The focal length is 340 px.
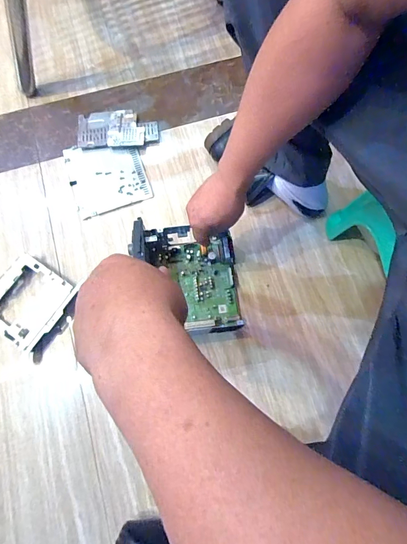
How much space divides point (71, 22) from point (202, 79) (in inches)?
15.23

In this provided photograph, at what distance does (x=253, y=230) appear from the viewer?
0.703 m

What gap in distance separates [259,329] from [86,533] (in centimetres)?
44.8

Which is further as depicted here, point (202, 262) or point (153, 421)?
point (202, 262)

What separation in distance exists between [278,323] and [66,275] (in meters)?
0.423

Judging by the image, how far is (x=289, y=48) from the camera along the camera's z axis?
0.971 ft

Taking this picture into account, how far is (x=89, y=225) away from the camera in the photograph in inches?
28.14

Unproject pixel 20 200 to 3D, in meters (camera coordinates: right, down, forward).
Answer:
(-0.388, -0.152, 0.723)

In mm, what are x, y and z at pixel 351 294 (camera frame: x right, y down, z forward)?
(288, 42, 668)

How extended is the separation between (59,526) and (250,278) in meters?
0.538

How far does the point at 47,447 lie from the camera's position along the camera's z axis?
643mm

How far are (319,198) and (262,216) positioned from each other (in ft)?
0.393

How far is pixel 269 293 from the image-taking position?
67.6 centimetres

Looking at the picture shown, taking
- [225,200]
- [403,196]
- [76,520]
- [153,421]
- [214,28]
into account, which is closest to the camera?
[153,421]

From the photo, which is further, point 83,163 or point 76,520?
point 83,163

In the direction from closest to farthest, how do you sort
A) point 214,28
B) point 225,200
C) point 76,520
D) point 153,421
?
1. point 153,421
2. point 225,200
3. point 76,520
4. point 214,28

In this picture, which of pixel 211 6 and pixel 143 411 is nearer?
pixel 143 411

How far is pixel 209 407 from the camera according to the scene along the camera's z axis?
15.6 cm

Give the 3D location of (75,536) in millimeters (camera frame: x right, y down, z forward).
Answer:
(-214, 439, 606)

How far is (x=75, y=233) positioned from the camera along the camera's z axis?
71.2 cm

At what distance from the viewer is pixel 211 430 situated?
14.9cm

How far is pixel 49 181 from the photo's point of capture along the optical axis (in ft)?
2.426

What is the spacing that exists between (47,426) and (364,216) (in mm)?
667
